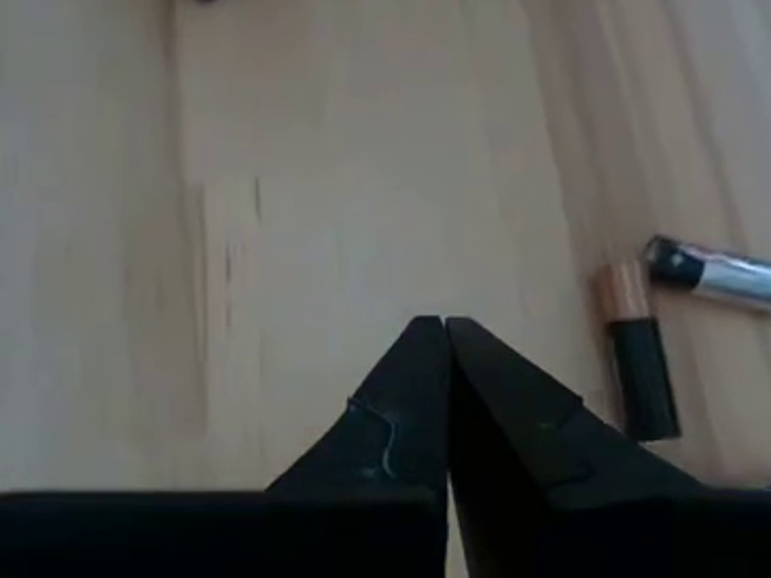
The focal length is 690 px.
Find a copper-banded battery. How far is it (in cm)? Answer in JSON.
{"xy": [623, 278], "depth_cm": 18.9}
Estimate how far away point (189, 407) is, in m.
0.18
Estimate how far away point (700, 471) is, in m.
0.18
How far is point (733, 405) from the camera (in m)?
0.19
